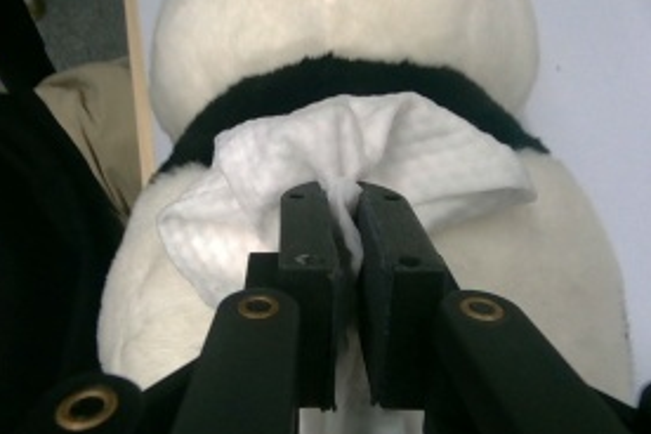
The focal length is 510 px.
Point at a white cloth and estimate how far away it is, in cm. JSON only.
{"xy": [390, 142], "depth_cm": 12.1}
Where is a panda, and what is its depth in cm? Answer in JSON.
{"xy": [347, 27], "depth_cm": 15.6}
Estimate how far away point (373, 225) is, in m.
0.087
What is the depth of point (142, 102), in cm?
28.8
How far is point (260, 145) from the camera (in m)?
0.116
